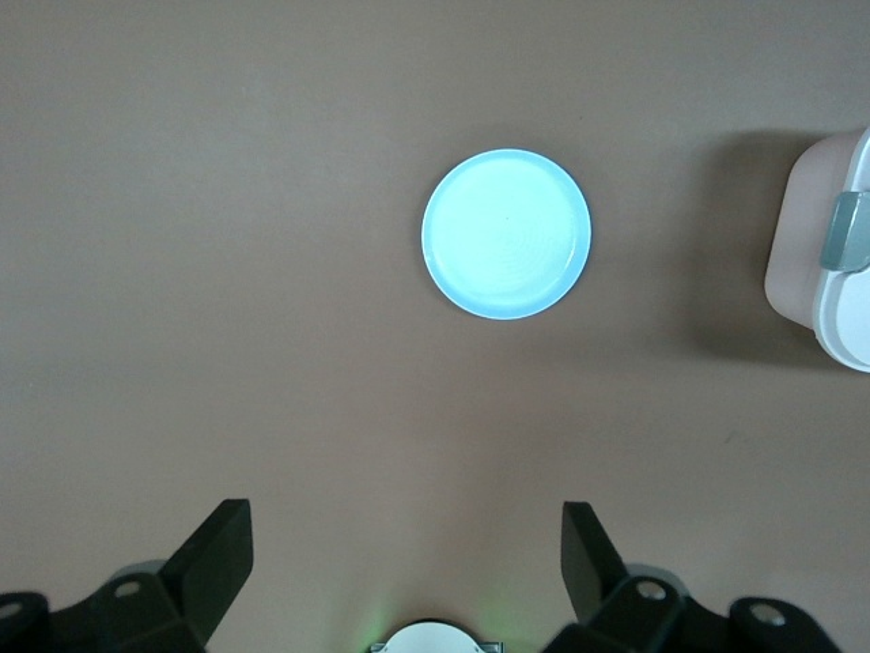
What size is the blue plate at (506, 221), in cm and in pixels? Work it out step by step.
True size ≈ 18.4 cm
Opposite edges: (506, 150), (506, 319)
Size in pixels = 319 - 150 = 169 px
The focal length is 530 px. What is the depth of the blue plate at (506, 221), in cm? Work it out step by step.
Distance from the camera = focal length × true size / size in pixels = 530 × 18.4 / 169 = 57.7 cm
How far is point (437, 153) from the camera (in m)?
0.579
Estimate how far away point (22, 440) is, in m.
0.687
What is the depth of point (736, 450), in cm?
64.9
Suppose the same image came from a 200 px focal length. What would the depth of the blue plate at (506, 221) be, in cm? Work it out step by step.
Distance from the camera = focal length × true size / size in pixels = 200 × 18.4 / 169 = 21.8 cm
